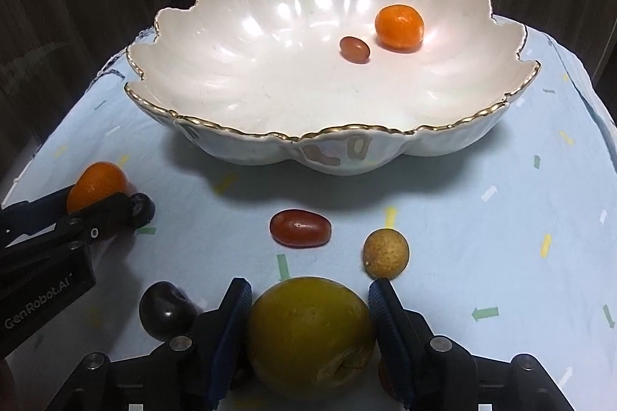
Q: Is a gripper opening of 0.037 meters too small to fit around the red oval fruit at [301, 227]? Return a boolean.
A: False
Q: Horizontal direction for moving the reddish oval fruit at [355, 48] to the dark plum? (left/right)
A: Left
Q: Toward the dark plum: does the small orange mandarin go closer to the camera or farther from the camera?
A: Closer
